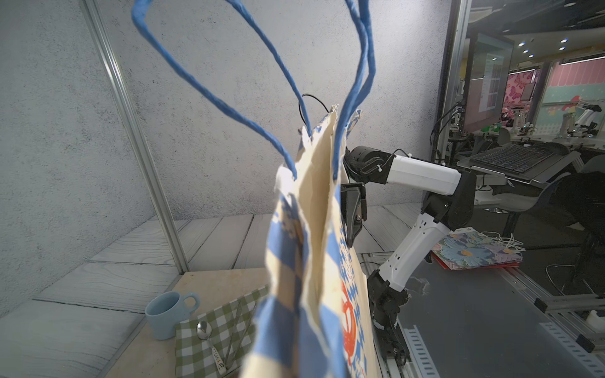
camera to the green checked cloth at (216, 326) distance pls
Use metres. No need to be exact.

roughly 0.61 meters

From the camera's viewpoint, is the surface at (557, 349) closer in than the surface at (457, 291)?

yes

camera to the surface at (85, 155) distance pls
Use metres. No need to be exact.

roughly 0.55 meters

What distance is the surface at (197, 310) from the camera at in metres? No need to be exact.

roughly 0.68 meters

